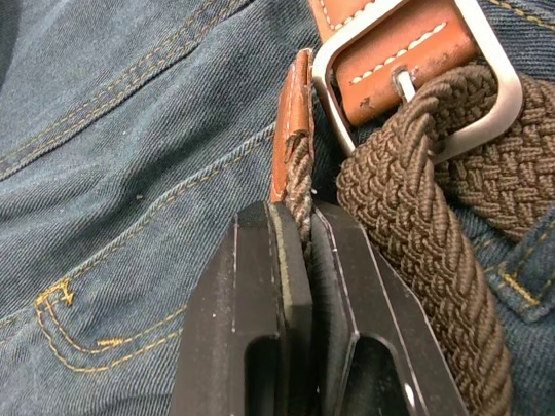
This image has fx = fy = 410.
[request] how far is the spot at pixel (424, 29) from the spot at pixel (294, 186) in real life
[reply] Looks like 0.05 m.
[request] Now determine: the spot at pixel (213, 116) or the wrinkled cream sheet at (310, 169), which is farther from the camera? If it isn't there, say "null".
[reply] null
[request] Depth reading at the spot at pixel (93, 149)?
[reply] Somewhere near 0.15 m.
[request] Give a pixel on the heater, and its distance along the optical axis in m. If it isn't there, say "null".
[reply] null
